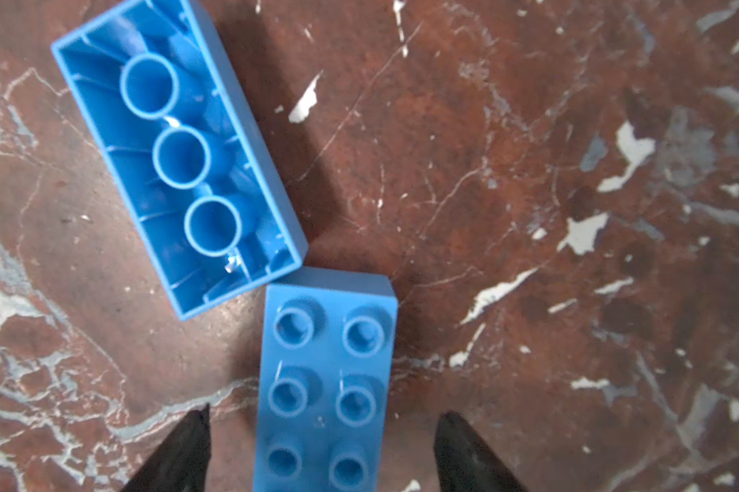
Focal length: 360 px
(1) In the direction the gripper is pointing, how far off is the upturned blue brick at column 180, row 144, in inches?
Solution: 0.8 inches
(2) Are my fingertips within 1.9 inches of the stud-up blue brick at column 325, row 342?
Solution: Yes
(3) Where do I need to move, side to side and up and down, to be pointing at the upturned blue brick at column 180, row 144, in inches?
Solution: 1.2 inches to the left, 2.6 inches up
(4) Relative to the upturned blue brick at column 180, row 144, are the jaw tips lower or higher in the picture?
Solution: Lower
